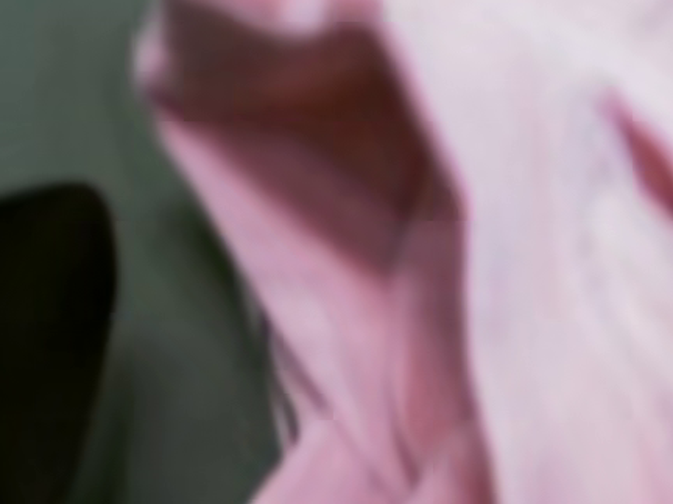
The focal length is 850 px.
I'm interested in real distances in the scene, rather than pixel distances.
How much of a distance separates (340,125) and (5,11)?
0.059m

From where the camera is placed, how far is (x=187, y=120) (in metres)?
0.132

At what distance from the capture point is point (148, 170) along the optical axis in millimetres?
151

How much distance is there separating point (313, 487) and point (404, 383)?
0.87 inches

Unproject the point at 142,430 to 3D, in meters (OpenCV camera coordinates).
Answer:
(-0.032, 0.030, 0.146)

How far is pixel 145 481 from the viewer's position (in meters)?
0.145

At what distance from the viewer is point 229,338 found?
0.153 metres

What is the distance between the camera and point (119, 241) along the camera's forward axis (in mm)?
148

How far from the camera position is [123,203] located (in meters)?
0.149

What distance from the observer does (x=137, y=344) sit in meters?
0.148

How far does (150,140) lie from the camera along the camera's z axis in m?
0.152

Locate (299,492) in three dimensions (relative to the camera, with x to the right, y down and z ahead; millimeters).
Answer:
(-5, 38, 135)

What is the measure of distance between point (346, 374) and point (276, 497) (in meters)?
0.022

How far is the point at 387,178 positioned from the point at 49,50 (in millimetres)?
60

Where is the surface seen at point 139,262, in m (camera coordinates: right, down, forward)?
(-0.032, 0.002, 0.149)

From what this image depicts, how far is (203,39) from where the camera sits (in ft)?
0.391
